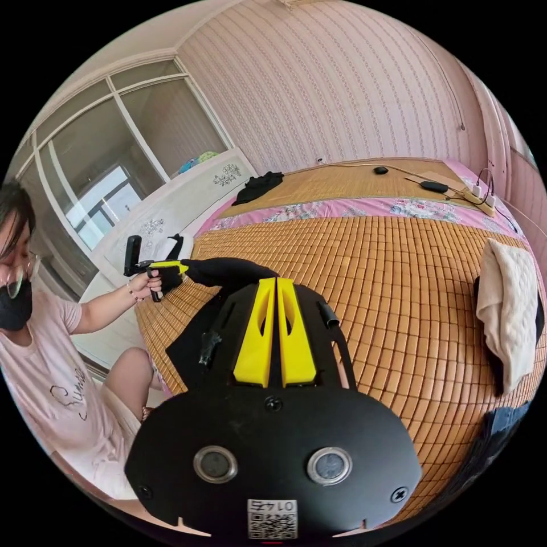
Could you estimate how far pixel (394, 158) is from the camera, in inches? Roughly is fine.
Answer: 35 in
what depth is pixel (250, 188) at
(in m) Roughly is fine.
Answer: 1.41 m
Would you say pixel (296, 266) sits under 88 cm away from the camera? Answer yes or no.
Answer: yes
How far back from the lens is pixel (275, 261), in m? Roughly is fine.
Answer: 0.57 m
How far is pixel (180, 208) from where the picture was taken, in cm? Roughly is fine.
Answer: 119 cm
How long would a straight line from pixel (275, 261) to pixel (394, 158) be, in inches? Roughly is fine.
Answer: 57 in
